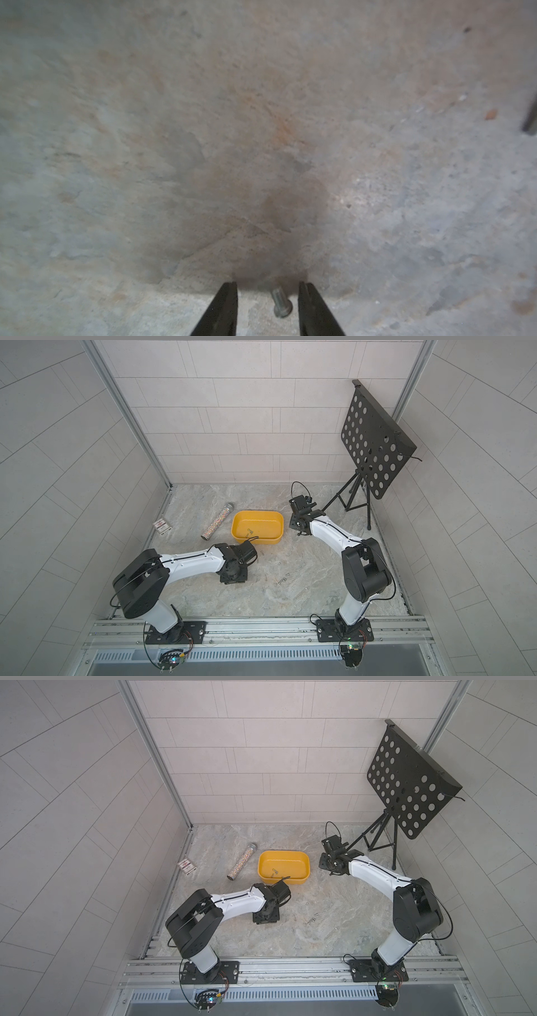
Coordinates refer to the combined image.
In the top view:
Query: Say how much deeper the spot at (x=147, y=286) sits than the spot at (x=397, y=43). Answer in a sentence.
Result: The depth gap between the spot at (x=397, y=43) and the farther spot at (x=147, y=286) is 36 millimetres.
Query: What is the direct line distance between the desktop near (x=269, y=133) and the spot at (x=129, y=269)? Answer in a sentence.
Result: The actual distance between the desktop near (x=269, y=133) and the spot at (x=129, y=269) is close to 83 millimetres.
Query: How far away from the viewer does the spot at (x=129, y=269) sit? Answer in a sentence.
Result: The camera sees the spot at (x=129, y=269) at a depth of 94 millimetres.
